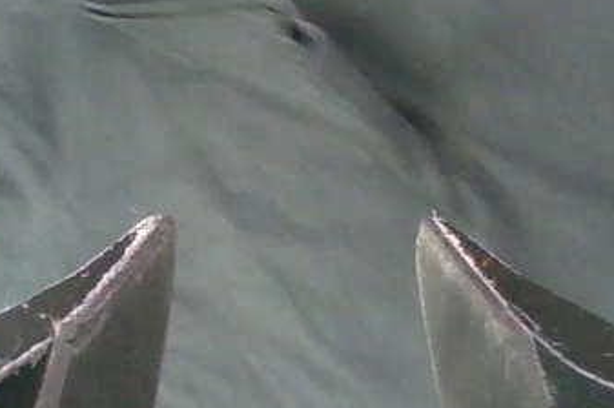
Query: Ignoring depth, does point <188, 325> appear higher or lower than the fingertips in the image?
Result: lower
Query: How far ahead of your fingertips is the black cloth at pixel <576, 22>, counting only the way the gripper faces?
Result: 3.8 inches
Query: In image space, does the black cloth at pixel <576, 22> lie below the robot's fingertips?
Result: no
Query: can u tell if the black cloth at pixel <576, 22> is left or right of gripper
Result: right
